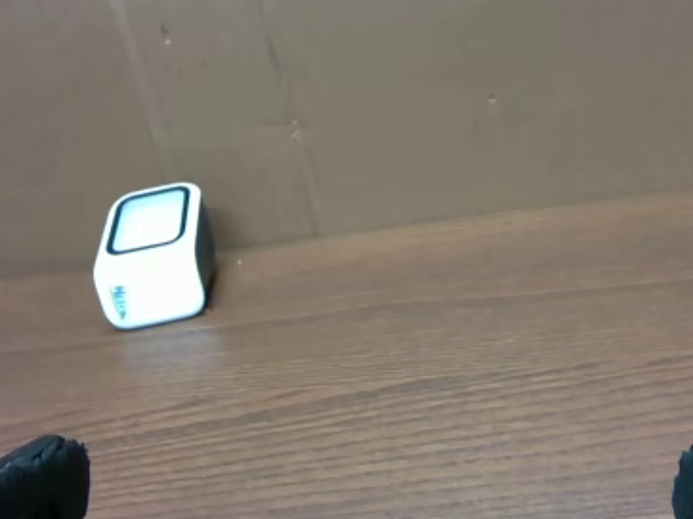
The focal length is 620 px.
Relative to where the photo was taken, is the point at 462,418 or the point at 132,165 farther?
the point at 132,165

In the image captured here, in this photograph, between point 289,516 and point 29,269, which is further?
point 29,269

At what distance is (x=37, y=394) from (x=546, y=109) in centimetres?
49.6

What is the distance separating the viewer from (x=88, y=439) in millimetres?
427

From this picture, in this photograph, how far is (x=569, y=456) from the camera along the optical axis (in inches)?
12.60

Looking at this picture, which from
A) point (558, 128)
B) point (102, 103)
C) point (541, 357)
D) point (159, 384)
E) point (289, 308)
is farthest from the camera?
point (102, 103)

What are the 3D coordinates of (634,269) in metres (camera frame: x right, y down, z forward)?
(0.222, 0.008, 0.464)

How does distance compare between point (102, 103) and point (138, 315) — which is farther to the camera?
point (102, 103)

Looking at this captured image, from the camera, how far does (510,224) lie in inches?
22.98

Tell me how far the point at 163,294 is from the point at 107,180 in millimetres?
199

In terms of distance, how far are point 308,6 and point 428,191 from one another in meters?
0.21

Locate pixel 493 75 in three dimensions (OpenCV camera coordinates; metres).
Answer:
(0.136, -0.170, 0.561)

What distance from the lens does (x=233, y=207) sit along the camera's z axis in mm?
662

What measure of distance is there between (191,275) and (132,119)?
7.97 inches

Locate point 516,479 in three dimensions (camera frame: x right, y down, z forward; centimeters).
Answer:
(8.7, 11.3, 31.4)

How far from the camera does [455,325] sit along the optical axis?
454 millimetres

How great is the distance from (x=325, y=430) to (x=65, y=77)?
0.46 metres

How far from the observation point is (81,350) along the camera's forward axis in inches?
21.38

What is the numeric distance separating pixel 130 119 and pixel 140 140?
0.89 inches

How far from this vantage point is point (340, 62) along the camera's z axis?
0.58 meters

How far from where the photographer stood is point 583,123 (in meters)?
0.57

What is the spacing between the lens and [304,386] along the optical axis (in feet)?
1.40

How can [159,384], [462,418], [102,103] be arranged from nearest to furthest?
[462,418] → [159,384] → [102,103]
